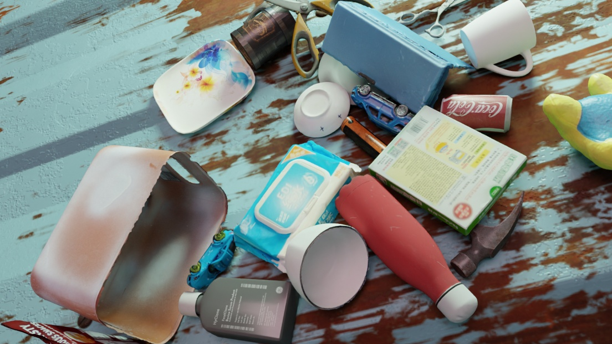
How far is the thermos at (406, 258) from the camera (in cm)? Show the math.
Edges: (345, 186), (473, 314)
Actual size across the view: about 24.4 cm
Size in pixels = sqrt((473 - 345)^2 + (314 - 186)^2) = 181 px
Focal length: about 510 px
Distance = focal length * actual size / size in pixels = 510 * 24.4 / 181 = 68.8 cm
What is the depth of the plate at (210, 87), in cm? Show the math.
Edges: (163, 115), (243, 57)
Actual size across the view: about 19.2 cm
Size in pixels = sqrt((243 - 163)^2 + (115 - 57)^2) = 99 px
Distance = focal length * actual size / size in pixels = 510 * 19.2 / 99 = 98.9 cm
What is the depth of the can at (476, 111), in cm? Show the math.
Edges: (440, 108), (511, 114)
Actual size across the view: about 10.5 cm
Size in pixels = sqrt((511 - 440)^2 + (114 - 108)^2) = 71 px
Distance = focal length * actual size / size in pixels = 510 * 10.5 / 71 = 75.4 cm
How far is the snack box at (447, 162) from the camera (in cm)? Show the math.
Edges: (398, 133), (498, 198)
Actual size across the view: about 16.7 cm
Size in pixels = sqrt((498 - 398)^2 + (198 - 133)^2) = 119 px
Distance = focal length * actual size / size in pixels = 510 * 16.7 / 119 = 71.6 cm
